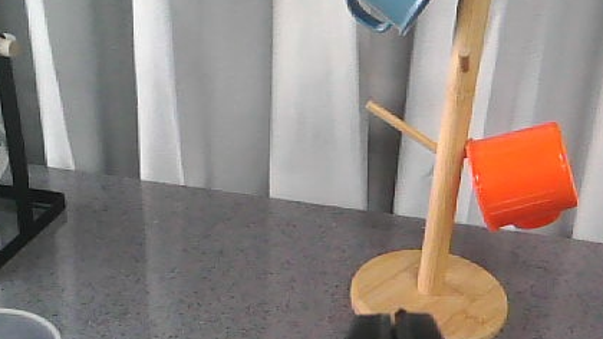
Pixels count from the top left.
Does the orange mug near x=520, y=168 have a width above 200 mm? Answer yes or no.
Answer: no
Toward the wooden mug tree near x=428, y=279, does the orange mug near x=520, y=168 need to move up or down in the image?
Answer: down
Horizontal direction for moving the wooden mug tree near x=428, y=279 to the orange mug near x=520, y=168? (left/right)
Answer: right
